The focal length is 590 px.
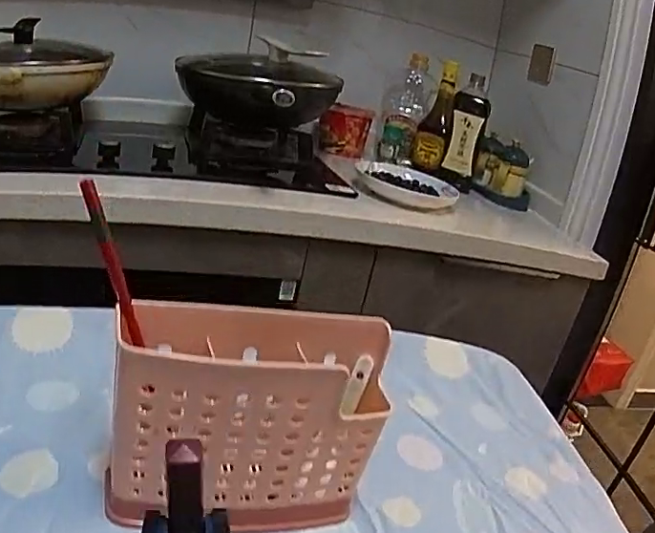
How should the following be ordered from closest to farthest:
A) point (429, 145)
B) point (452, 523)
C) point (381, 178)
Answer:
1. point (452, 523)
2. point (381, 178)
3. point (429, 145)

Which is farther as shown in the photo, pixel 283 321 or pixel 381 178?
pixel 381 178

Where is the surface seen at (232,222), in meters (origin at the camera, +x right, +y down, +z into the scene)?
(-0.138, -0.067, 0.864)

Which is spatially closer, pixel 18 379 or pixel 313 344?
pixel 313 344

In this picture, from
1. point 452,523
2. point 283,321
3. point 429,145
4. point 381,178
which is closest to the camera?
point 283,321

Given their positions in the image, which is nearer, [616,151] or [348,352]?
[348,352]

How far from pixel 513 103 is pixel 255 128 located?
734 millimetres

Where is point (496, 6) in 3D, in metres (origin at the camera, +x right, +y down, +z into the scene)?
(0.490, -0.712, 1.455)

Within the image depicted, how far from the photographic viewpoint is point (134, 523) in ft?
1.167

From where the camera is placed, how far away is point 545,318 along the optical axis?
1151 millimetres

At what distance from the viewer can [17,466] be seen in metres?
0.371

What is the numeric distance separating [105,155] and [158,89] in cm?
45.7

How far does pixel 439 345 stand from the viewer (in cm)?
69.2

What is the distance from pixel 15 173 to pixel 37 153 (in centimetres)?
11.8

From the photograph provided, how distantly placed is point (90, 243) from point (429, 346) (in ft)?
1.654

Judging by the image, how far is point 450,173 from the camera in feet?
4.240

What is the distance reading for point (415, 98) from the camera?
4.629ft

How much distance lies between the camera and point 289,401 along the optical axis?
34.5cm

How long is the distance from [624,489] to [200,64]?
185.0 cm

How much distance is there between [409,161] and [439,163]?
0.295 ft

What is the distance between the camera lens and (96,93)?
4.123ft

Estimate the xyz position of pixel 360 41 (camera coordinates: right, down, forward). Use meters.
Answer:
(0.104, -0.559, 1.395)

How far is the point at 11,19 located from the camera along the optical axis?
111.7cm
